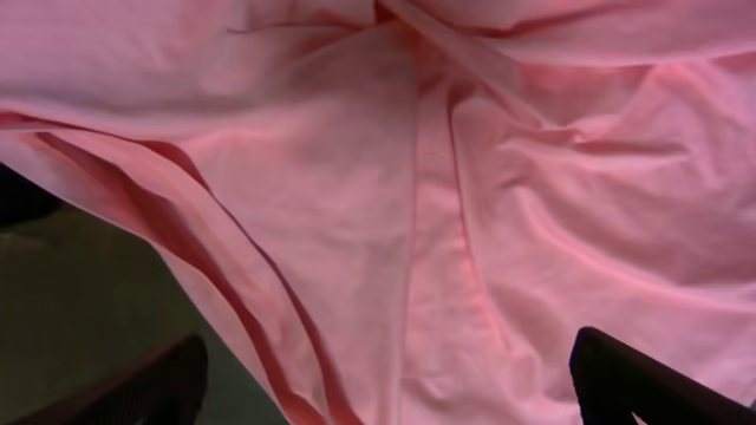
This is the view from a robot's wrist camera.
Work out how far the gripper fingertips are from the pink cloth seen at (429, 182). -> 0.145 meters.
